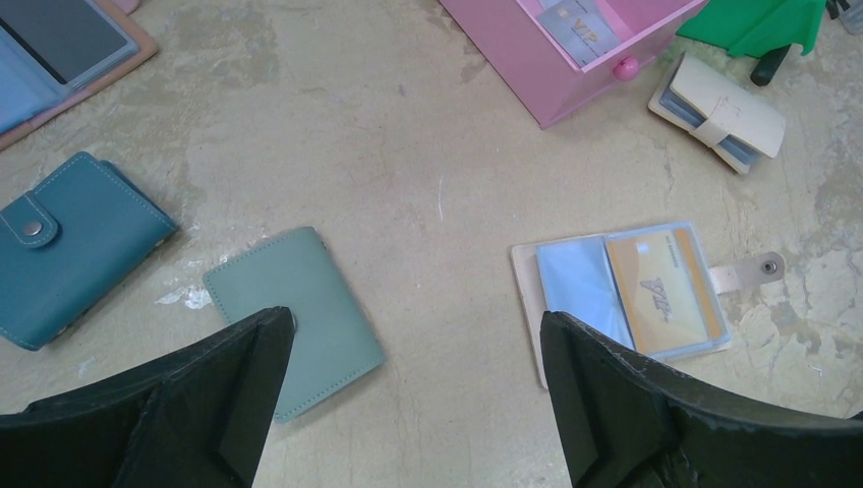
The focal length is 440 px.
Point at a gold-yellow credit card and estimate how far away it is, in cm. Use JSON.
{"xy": [665, 288], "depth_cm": 32.3}
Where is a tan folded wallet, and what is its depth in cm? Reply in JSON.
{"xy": [716, 113], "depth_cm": 36.1}
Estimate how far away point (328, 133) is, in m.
0.339
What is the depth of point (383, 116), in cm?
35.0
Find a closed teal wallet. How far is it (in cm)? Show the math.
Pixel: (71, 249)
Endpoints: (17, 198), (103, 296)
Apparent size = sqrt((103 - 17)^2 + (296 - 198)^2) = 130 px
Physical size ≈ 7.7 cm
Depth = focal length * physical size / apparent size = 440 * 7.7 / 130 = 26.1 cm
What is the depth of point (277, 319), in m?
0.135
